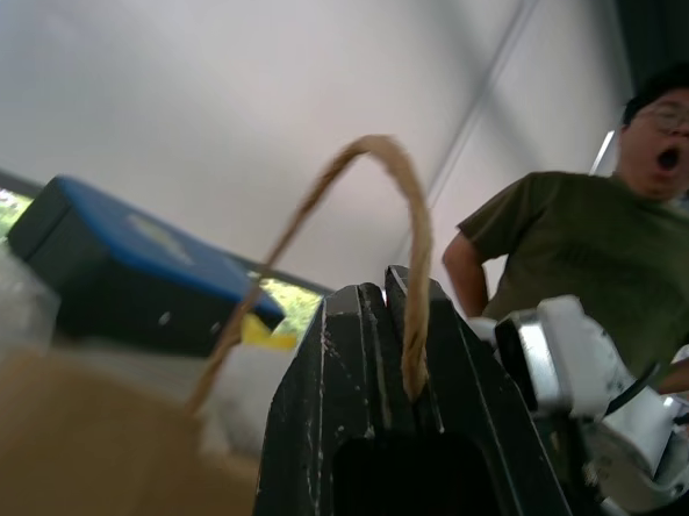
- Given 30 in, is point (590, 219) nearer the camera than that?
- No
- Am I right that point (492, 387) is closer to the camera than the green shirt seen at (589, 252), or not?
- Yes
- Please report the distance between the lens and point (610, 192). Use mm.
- About 943 mm
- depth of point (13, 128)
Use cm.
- About 65 cm
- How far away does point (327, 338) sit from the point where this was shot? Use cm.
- About 7 cm
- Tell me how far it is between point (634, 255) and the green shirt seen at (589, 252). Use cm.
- About 8 cm
